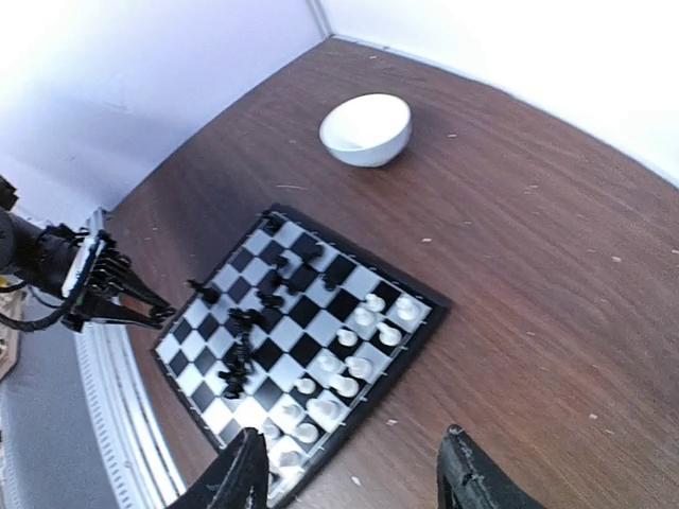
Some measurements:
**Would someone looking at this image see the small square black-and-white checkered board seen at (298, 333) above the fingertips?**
Yes.

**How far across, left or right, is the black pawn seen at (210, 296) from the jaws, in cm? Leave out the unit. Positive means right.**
-17.6

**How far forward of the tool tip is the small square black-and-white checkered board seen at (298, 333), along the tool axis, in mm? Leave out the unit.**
253

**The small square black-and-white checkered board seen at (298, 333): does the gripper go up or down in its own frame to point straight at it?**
down

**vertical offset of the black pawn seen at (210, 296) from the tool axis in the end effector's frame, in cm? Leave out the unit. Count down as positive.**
14.3

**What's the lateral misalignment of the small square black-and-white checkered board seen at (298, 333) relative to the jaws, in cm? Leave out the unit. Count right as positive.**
-5.3

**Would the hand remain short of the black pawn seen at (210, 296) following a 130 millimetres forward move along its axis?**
Yes.

